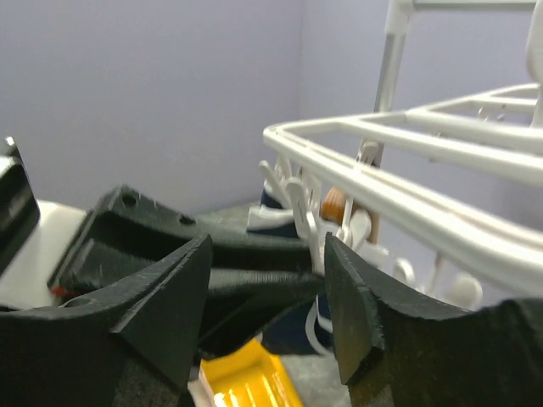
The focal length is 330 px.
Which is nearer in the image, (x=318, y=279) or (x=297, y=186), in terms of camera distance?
(x=318, y=279)

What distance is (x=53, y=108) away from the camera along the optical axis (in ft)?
2.25

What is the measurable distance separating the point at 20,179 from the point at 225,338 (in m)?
0.13

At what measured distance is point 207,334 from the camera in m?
0.18

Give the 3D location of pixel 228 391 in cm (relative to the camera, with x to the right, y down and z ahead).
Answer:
(-7.6, 29.2, 50.9)

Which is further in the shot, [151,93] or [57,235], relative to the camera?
[151,93]

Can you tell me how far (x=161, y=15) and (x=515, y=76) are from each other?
66.3cm

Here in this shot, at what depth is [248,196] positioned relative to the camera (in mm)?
1014

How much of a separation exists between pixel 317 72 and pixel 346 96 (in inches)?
5.09

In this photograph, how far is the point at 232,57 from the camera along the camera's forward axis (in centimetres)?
80.7

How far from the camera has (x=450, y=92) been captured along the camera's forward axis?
542mm

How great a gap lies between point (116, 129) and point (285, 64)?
1.488ft

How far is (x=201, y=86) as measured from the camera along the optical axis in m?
0.81

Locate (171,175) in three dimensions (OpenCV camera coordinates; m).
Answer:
(-0.278, -0.070, 0.871)

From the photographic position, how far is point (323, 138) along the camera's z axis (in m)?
0.89

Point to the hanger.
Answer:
(407,140)

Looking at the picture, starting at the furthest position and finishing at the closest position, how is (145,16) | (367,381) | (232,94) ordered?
1. (232,94)
2. (145,16)
3. (367,381)

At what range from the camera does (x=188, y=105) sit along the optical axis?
810mm
